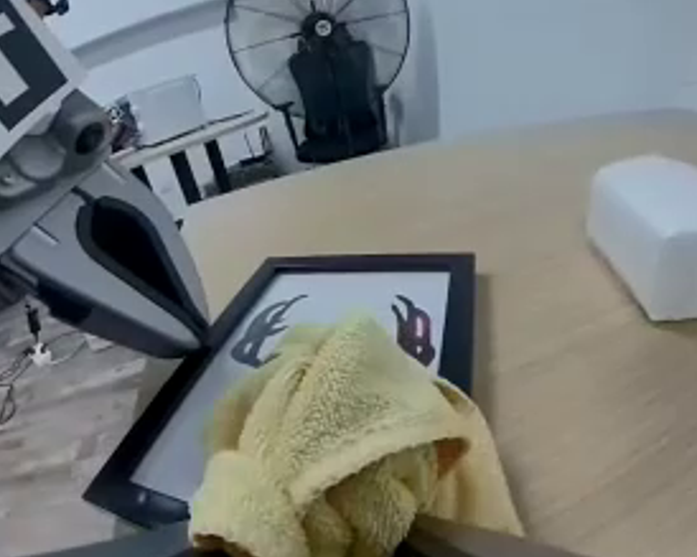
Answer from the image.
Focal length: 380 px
less depth (the point at (133, 199) vs the yellow cloth at (331, 438)):
the yellow cloth at (331, 438)
camera distance difference the point at (181, 36) vs the point at (13, 530):
53.7 inches
camera range to the point at (204, 408):
6.8 inches
distance the yellow cloth at (331, 438) to the point at (13, 530):
60.4 inches
point-to-point distance the point at (181, 36)–the point at (204, 408):
110.4 inches
farther object (the point at (3, 166) | the point at (349, 499)):
the point at (3, 166)
spatial distance the point at (349, 499) to the point at (632, 34):
44.5 inches
